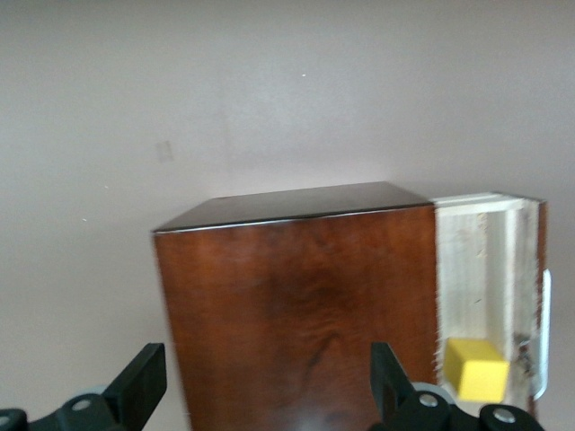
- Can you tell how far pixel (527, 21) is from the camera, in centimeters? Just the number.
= 45.6
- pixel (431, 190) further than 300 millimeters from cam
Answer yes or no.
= Yes
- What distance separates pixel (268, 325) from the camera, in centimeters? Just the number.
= 32.9
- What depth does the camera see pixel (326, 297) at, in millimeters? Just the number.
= 321
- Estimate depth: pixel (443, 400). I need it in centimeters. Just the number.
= 10.4
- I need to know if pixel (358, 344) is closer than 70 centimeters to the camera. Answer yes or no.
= Yes
